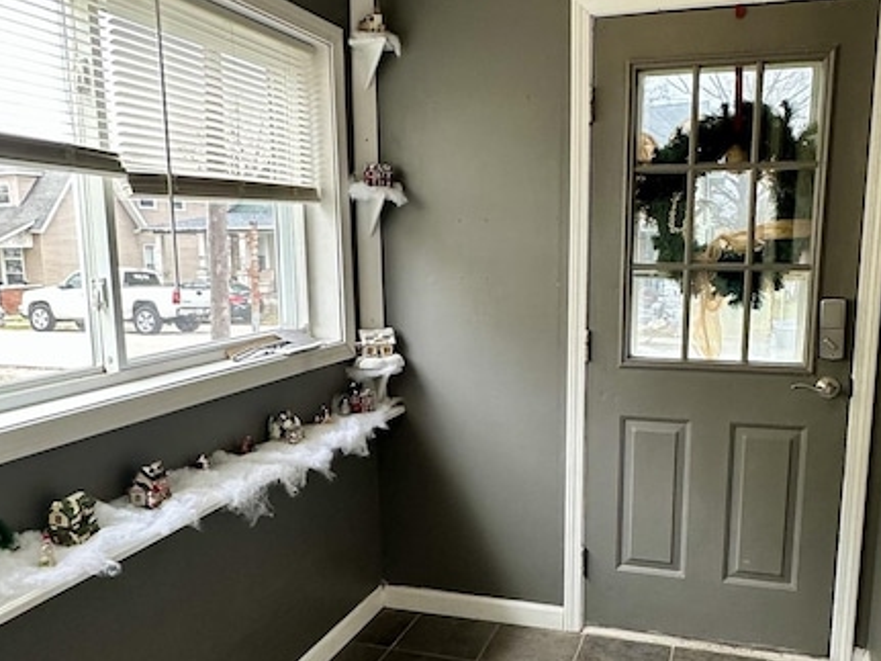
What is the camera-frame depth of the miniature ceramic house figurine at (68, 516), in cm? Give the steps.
Edge pixels: (73, 491), (73, 547)
True size across the line of sight: about 11.2 cm
Size in the image = 547 - 491 = 56 px
Focal length: about 800 px
Depth = focal length * true size / size in the image = 800 * 11.2 / 56 = 160.0 cm
